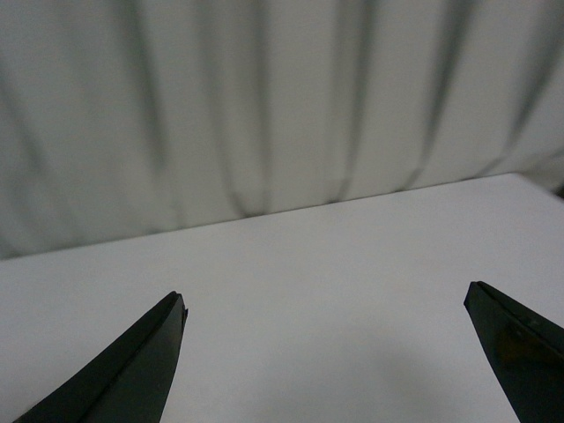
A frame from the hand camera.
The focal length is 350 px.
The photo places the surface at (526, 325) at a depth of 3.0 inches.
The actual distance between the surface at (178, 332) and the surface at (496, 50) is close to 20.2 inches.
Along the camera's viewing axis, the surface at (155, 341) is 3.2 inches out.
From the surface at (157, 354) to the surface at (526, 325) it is 3.3 inches.
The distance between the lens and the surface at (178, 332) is 3.7 inches.
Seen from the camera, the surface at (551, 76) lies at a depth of 18.9 inches.
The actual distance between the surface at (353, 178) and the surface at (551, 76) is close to 11.8 inches.
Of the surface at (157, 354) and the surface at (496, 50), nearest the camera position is the surface at (157, 354).
